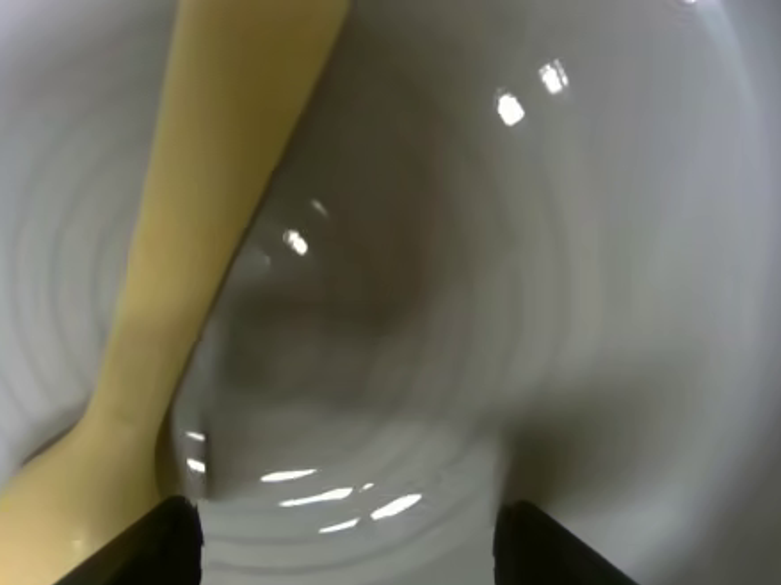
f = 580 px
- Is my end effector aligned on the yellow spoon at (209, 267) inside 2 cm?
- No.
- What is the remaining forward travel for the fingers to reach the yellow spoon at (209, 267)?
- 11 mm.
